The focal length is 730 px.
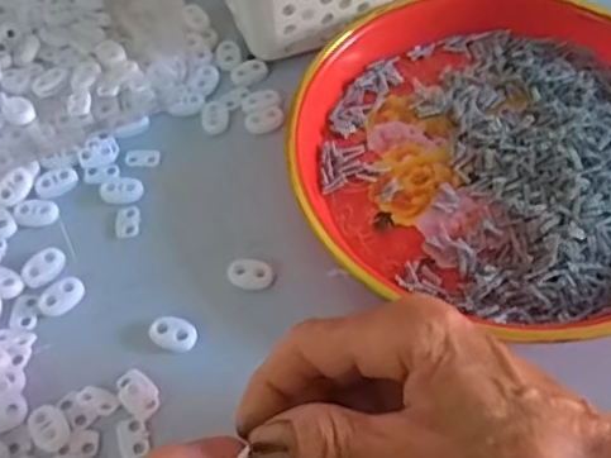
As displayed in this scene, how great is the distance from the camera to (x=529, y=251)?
345 mm

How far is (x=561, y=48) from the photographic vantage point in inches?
16.33

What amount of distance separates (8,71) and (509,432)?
0.339 m

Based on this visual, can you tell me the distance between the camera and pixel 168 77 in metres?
0.420

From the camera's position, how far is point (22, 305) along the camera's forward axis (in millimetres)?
347

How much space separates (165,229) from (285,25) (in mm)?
132

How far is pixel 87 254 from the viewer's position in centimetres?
36.3

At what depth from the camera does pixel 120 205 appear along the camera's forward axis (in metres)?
0.378

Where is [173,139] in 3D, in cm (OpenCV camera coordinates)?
(-7.2, -4.9, 40.2)

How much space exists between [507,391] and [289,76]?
0.810 feet

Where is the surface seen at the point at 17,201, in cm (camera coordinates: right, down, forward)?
(-14.7, -1.4, 37.6)

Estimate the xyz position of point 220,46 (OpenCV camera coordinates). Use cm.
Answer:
(-5.1, -10.9, 43.7)

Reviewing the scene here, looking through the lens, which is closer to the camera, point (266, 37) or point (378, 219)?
point (378, 219)

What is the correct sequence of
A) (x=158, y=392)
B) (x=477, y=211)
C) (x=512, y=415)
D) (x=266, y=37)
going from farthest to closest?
1. (x=266, y=37)
2. (x=477, y=211)
3. (x=158, y=392)
4. (x=512, y=415)

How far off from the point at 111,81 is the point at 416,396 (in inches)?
10.15

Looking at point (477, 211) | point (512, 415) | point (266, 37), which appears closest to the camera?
point (512, 415)

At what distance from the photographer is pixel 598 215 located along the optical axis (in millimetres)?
347

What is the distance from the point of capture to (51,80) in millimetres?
413

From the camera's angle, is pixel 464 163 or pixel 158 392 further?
pixel 464 163

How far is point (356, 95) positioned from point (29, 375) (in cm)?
22.1

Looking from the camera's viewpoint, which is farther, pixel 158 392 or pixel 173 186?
pixel 173 186

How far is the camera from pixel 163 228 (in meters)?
0.372

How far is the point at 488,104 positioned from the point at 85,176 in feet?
0.726
